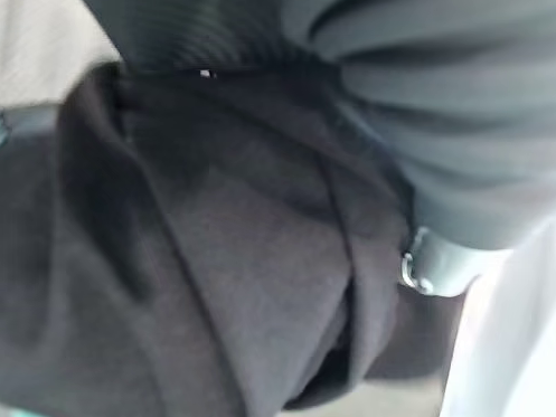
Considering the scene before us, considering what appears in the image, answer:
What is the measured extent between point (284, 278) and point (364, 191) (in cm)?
3.2

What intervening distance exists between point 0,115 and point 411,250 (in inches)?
8.29

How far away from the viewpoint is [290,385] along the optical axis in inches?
3.48

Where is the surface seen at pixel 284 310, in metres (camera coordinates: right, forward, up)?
(0.002, 0.083, -0.025)

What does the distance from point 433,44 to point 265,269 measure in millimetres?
57

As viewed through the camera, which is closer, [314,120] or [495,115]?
[495,115]

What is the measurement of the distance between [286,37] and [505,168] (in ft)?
0.18

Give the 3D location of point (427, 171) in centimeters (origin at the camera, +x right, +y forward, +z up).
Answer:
(3.5, 7.8, 0.9)

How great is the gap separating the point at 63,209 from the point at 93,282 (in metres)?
0.02

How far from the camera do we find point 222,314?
0.259 ft

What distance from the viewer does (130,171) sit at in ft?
0.28

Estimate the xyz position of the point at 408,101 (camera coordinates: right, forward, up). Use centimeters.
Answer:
(2.5, 6.4, 2.1)

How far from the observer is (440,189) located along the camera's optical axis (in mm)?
81

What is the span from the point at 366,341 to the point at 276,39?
8.5 cm

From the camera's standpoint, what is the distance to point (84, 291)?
8.1 cm

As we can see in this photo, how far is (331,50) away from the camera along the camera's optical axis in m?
0.07

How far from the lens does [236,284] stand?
3.16 inches

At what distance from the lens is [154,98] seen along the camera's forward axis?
0.295 ft

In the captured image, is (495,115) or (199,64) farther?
(199,64)

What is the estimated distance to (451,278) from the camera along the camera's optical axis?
102 mm

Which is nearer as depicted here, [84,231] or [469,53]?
[469,53]
